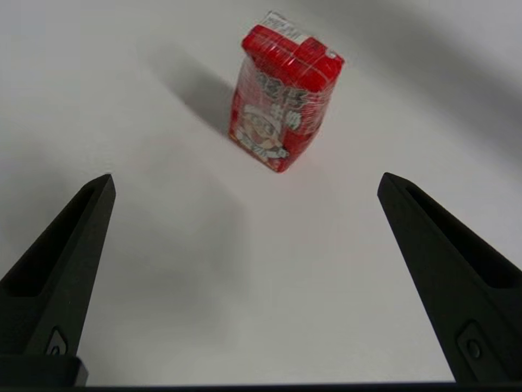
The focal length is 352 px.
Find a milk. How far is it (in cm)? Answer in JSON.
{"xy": [283, 92], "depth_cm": 17.6}
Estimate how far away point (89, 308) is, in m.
0.210
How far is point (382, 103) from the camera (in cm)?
26.3
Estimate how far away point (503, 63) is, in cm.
27.6
